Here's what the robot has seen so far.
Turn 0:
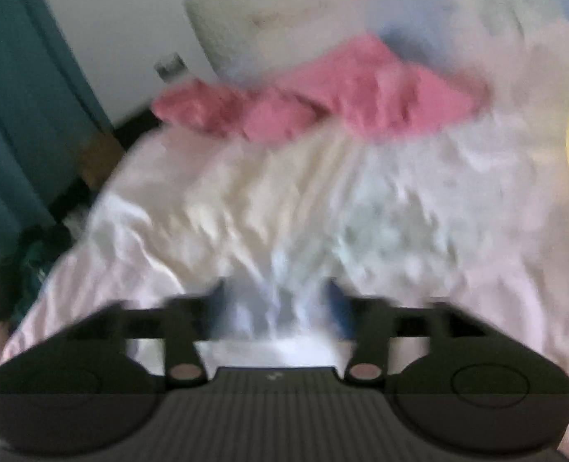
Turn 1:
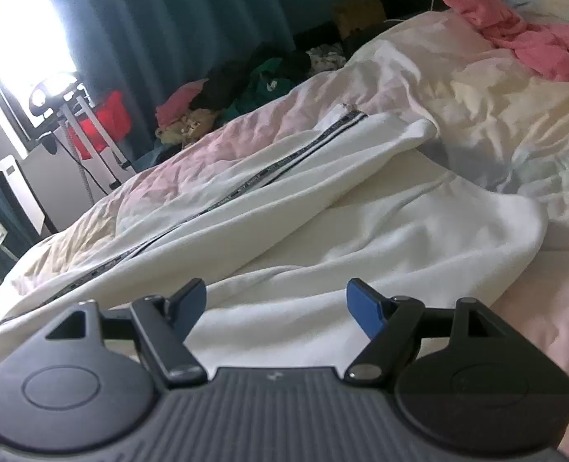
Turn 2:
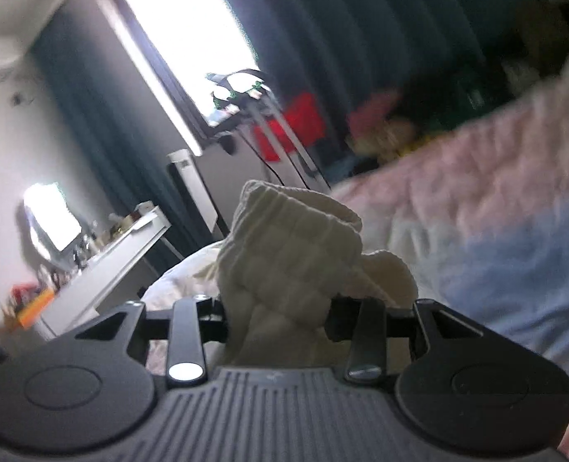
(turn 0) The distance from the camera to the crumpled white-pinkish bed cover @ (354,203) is 35.6 cm.
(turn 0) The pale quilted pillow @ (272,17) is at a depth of 79.3 cm.
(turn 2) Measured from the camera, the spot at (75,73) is 177.7 cm away.
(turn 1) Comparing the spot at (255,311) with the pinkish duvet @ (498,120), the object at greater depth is the pinkish duvet @ (498,120).
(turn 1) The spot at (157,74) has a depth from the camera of 139.9 cm.
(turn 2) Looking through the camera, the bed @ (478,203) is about 34.8 cm away.
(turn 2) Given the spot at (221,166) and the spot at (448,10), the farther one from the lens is the spot at (221,166).
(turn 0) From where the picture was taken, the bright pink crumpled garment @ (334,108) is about 51.4 cm away.
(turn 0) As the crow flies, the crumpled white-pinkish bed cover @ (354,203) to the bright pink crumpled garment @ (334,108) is 24.4 cm.
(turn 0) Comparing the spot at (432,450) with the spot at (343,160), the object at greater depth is the spot at (343,160).
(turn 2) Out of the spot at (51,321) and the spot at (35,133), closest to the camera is the spot at (51,321).
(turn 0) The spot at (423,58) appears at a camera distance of 58.0 cm.
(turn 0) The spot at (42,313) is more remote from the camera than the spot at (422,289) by 16.2 cm.
